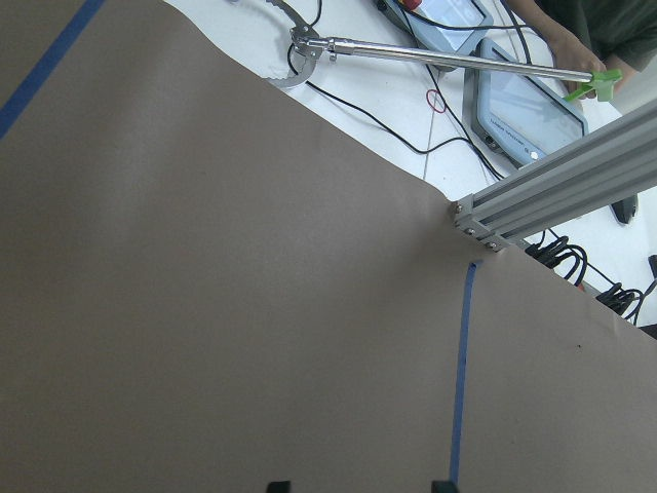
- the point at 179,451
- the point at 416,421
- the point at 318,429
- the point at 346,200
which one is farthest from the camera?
the point at 346,200

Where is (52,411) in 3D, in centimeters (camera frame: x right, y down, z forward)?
(-14.9, 8.7, 25.6)

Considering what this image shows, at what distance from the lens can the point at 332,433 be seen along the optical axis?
343 millimetres

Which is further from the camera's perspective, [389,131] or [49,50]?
[389,131]

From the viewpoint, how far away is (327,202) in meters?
0.413

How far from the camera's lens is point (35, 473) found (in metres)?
0.243

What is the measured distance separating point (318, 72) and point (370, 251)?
0.307 metres

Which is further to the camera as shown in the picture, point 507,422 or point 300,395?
point 507,422

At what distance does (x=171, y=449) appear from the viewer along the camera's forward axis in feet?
0.927

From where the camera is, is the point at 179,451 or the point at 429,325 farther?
the point at 429,325

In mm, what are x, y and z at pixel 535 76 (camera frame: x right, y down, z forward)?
(387, -324, 895)

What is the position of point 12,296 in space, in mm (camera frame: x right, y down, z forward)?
(-175, 26, 263)

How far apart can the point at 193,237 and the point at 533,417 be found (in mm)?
369

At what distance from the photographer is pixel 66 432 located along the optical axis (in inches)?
10.10

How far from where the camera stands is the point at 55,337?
26.9 cm

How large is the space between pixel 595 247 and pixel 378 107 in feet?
1.661

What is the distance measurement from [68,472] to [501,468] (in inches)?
13.66

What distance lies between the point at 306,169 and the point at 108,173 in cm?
16.0

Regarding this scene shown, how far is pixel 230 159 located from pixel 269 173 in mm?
34

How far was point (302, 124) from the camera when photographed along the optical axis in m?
0.425

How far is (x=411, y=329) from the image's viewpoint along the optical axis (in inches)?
16.48

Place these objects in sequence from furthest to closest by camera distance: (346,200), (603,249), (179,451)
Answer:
1. (603,249)
2. (346,200)
3. (179,451)

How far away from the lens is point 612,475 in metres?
0.512
